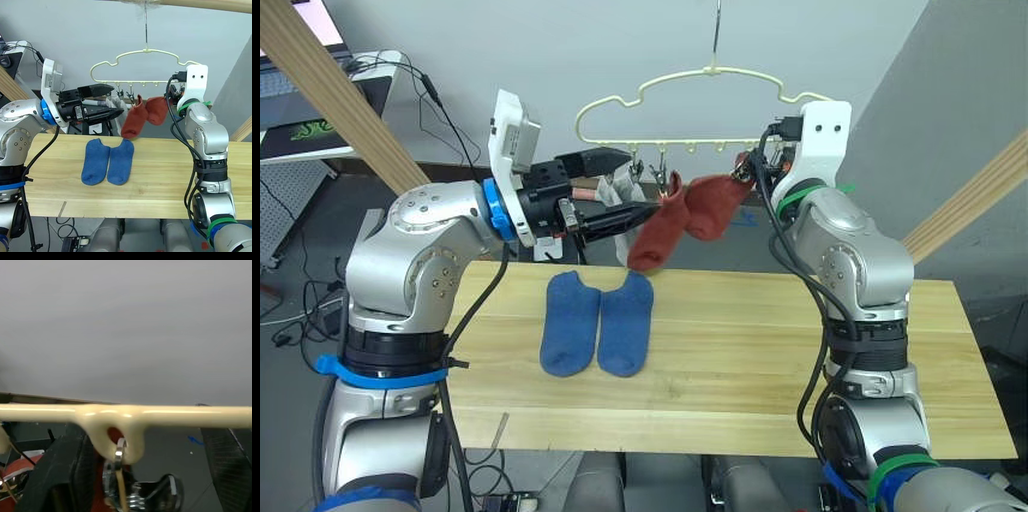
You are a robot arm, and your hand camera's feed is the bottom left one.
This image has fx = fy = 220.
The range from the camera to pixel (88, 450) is 7.1 centimeters.
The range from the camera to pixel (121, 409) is 6.3 centimeters.
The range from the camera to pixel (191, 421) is 6.1 centimeters.
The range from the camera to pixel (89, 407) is 6.7 centimeters.
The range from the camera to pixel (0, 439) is 7.3 centimeters.
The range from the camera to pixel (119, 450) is 6.9 centimeters.
